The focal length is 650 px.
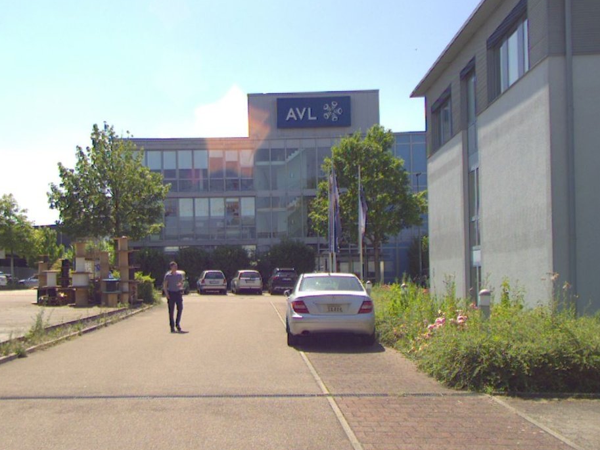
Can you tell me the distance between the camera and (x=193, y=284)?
151 ft

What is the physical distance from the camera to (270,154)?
5101cm

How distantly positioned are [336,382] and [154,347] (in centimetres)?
517

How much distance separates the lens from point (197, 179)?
50853 mm

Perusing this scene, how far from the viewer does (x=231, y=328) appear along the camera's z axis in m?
16.8

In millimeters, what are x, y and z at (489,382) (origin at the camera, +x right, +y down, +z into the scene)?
(2318, 1889, 8401)

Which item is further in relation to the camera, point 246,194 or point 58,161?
point 246,194

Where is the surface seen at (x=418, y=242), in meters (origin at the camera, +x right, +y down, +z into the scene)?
(8.22, 1.26, 47.84)

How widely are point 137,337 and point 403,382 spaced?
7.71 m

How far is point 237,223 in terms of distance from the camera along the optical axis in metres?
50.3

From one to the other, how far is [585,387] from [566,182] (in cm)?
904

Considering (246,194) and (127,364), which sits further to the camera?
(246,194)

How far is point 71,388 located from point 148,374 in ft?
4.51

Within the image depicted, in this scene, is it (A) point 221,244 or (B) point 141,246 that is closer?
(B) point 141,246

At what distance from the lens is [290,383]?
8.52 metres

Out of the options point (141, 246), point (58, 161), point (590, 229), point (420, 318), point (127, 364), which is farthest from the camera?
point (141, 246)

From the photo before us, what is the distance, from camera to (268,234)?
5410cm

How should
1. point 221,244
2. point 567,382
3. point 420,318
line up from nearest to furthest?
point 567,382, point 420,318, point 221,244

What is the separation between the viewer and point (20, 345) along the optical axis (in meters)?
11.5

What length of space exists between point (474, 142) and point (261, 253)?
24.9 m

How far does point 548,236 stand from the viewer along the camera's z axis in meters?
17.0

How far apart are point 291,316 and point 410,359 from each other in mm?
2918

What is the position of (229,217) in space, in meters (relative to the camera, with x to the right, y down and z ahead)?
(-5.52, -0.57, 50.31)
